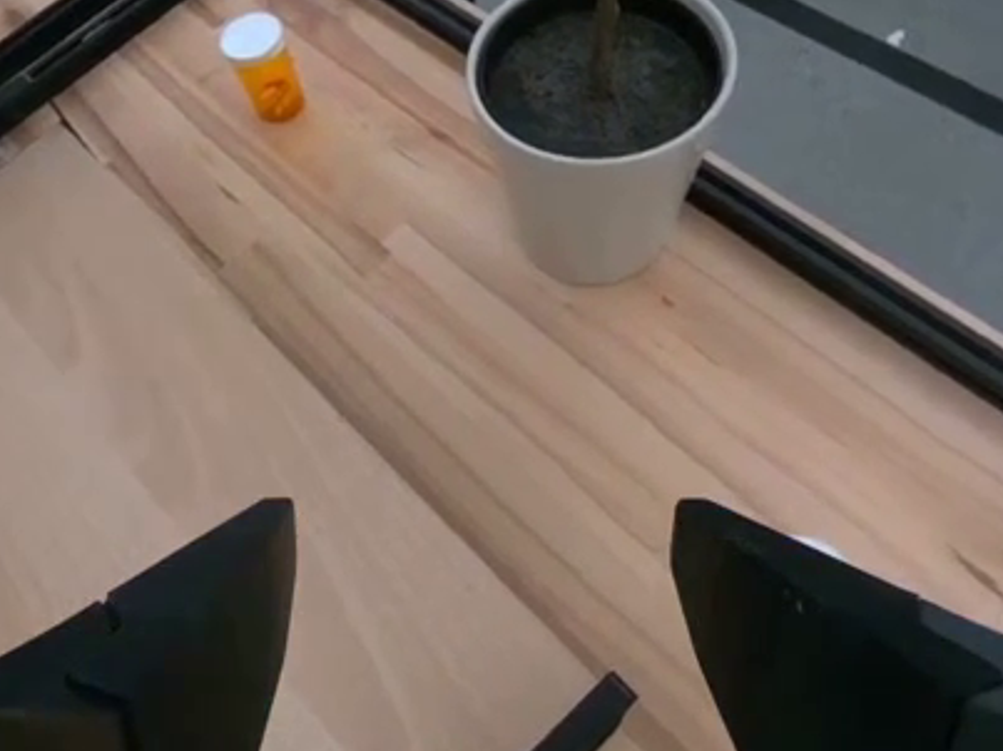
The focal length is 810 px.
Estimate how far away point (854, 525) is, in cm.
42.1
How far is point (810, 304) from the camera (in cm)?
47.8
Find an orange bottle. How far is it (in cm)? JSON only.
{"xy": [255, 33], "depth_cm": 56.1}
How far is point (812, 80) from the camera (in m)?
1.609
